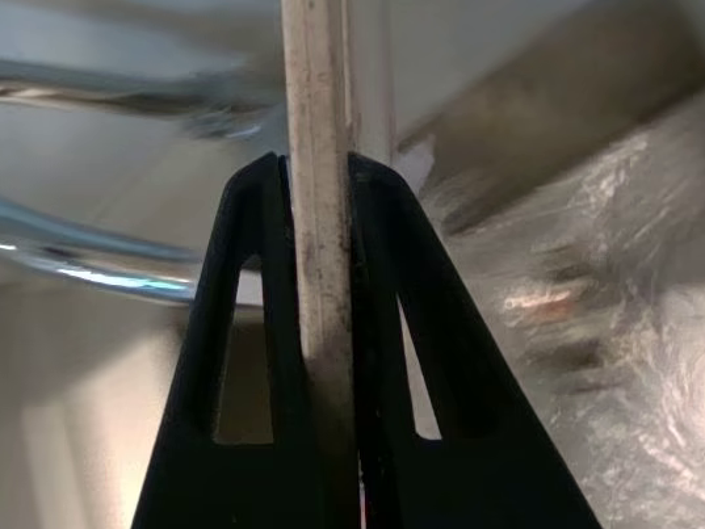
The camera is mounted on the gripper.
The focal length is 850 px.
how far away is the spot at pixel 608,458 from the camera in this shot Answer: 46.0 centimeters
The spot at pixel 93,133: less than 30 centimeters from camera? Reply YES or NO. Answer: NO
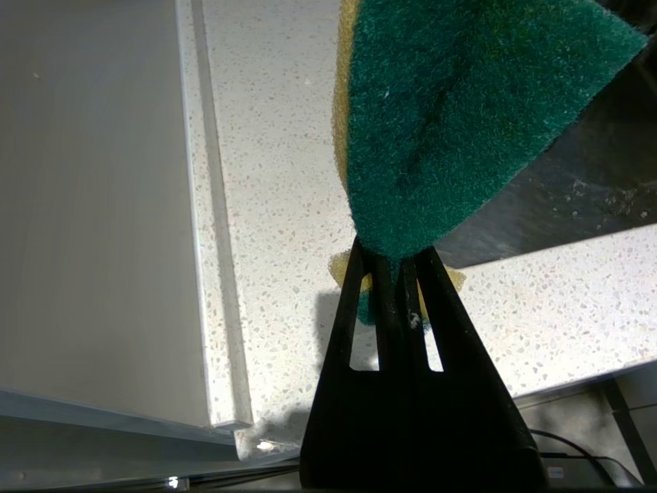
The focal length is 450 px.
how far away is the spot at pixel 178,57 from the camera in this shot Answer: 41.7 centimeters
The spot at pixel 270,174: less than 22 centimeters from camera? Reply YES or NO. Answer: NO
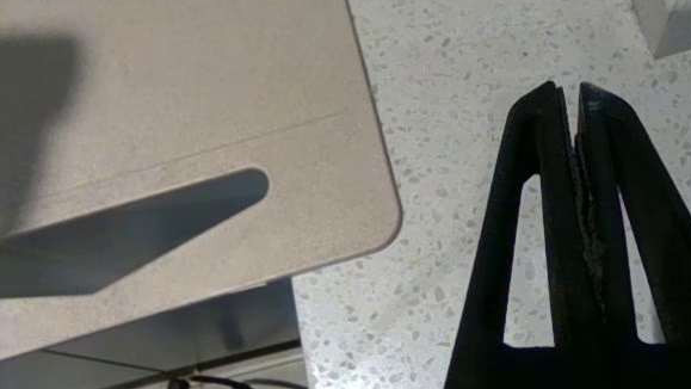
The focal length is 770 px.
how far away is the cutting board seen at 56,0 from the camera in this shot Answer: 38.2 centimeters
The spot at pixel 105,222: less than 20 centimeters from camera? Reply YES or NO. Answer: NO
